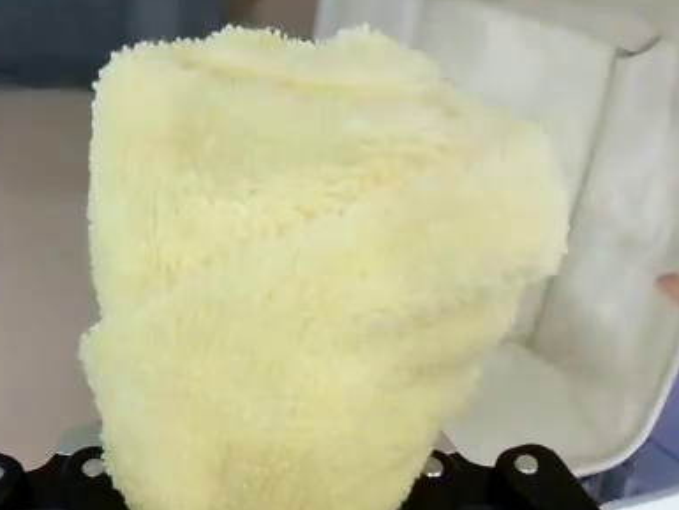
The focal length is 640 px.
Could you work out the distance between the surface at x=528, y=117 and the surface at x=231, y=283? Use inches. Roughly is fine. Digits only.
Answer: 14
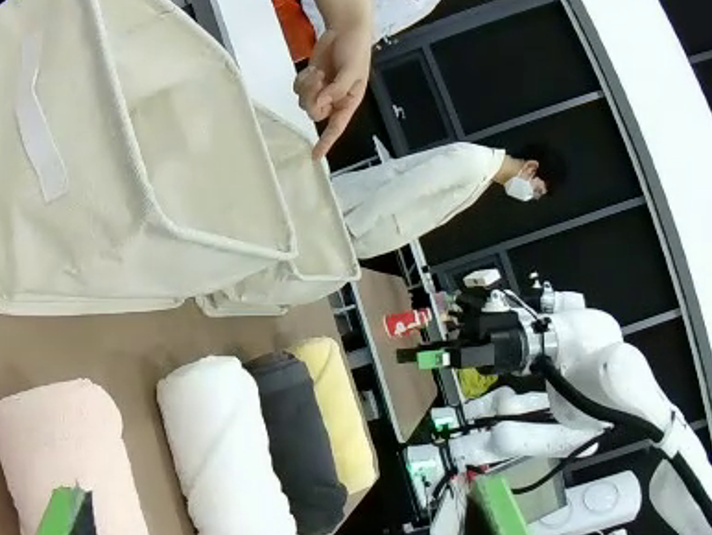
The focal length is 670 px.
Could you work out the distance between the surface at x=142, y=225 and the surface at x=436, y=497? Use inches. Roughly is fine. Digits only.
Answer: 77
